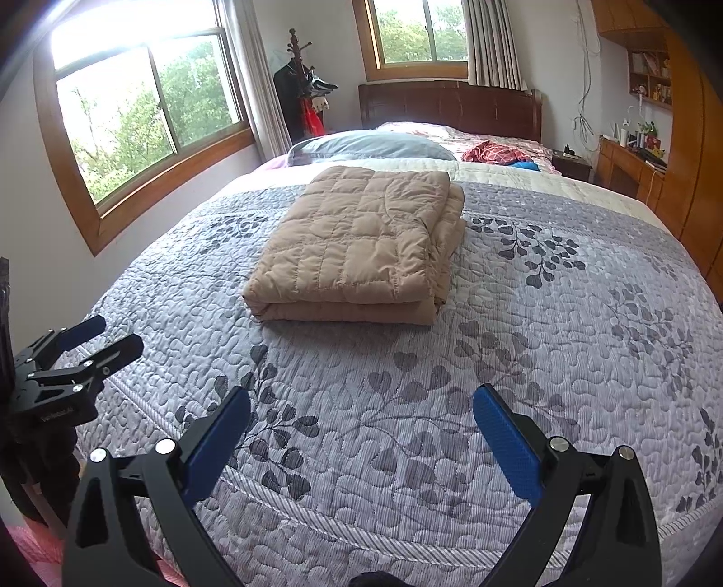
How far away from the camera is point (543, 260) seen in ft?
1.193

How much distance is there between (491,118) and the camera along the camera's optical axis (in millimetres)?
1983

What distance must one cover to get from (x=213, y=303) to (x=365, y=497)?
14.45 inches

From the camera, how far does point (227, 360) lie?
32.2 centimetres

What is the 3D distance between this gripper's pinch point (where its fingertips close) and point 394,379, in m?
0.150

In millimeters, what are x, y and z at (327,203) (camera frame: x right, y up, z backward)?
(-50, 155, -385)

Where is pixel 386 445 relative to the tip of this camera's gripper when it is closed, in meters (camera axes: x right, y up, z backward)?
(0.021, -0.085, -0.097)

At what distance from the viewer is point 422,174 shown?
41.5 centimetres

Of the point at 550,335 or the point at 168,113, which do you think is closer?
the point at 550,335

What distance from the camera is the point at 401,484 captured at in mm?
200

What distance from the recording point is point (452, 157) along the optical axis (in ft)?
3.342

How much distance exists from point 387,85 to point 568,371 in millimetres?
2922

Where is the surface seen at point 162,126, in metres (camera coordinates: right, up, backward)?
(-1.216, 1.122, -1.088)

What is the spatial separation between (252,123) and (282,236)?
1985 mm

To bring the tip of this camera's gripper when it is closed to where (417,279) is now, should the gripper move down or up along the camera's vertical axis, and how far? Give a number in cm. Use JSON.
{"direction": "up", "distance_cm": 6.6}

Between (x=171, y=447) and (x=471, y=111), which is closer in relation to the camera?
(x=171, y=447)

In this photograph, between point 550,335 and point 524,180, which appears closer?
point 550,335

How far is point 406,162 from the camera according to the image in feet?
2.434

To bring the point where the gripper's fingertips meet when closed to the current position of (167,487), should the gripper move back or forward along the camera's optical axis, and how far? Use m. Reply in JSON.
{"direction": "back", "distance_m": 0.080}

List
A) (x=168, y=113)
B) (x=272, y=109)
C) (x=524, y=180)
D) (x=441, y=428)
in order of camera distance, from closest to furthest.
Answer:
(x=441, y=428) → (x=524, y=180) → (x=168, y=113) → (x=272, y=109)

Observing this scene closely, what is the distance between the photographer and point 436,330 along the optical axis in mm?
305

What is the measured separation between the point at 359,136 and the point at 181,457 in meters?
1.293

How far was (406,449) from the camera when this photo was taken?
221 millimetres

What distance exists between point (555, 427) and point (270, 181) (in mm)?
953

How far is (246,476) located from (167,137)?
1.886 metres

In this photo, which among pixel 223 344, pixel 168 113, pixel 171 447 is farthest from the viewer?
pixel 168 113

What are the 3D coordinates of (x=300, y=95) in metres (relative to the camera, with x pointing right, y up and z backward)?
(-0.519, 1.825, -1.804)
